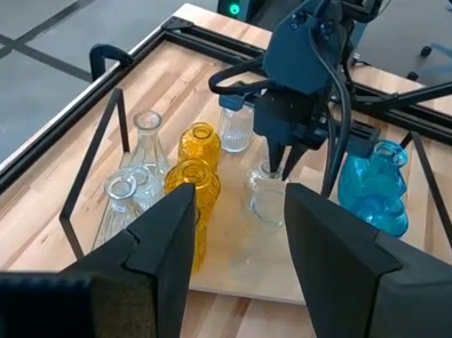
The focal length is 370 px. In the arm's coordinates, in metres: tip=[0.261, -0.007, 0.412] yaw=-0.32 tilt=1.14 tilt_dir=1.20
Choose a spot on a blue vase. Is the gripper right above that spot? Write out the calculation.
Blue vase: at (373, 187)
Where the gripper would land: below the image
Gap right in the image ≈ 0.236 m
Gap up in the image ≈ 0.235 m
Image right, in the arm's axes = (cos(yaw), sin(yaw)) = (cos(-0.32), sin(-0.32)) = (0.949, -0.315)
Image up, in the arm's axes = (-sin(yaw), cos(yaw)) = (0.315, 0.949)
Move = gap right × image right + gap up × image up = 0.236 × (0.949, -0.315) + 0.235 × (0.315, 0.949) = (0.298, 0.149) m
Target = tip + move = (0.261, -0.007) + (0.298, 0.149) = (0.559, 0.142) m
Distance to move = √(0.298² + 0.149²) = 0.333 m
Lined up (within 0.02 m)? 0.333 ≥ 0.02, so no
